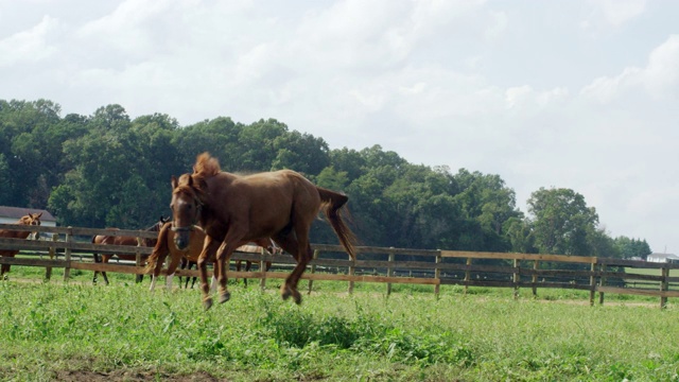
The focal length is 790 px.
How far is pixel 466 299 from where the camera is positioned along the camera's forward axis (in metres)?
14.2

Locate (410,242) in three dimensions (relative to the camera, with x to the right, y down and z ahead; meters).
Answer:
(5.32, 3.88, 59.69)

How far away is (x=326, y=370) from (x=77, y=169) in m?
52.3

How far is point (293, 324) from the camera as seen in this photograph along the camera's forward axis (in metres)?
7.93

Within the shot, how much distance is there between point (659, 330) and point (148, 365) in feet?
25.7

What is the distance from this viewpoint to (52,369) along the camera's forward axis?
5938mm

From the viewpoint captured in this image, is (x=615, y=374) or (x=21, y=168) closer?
(x=615, y=374)

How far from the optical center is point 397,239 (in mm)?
59781

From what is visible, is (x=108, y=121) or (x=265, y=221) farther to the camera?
(x=108, y=121)

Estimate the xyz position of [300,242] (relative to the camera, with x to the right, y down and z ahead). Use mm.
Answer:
(-476, 632, 9719)

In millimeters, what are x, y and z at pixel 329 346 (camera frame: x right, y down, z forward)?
(-93, 1435, 7309)

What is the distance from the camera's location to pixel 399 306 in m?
11.2

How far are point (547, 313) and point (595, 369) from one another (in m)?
5.69

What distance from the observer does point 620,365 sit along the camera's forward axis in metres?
7.43

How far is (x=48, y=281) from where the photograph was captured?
1334 centimetres

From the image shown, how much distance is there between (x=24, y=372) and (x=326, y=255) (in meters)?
34.2

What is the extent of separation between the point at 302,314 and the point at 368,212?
49.8 m

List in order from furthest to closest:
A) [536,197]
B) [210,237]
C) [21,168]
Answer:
1. [536,197]
2. [21,168]
3. [210,237]

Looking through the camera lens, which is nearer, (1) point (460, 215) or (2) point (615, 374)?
(2) point (615, 374)

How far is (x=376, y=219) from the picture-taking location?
58.5 metres

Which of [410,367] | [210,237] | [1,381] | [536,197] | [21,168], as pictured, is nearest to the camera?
[1,381]

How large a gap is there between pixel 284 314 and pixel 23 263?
8.92m

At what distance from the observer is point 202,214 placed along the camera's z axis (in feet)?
29.4
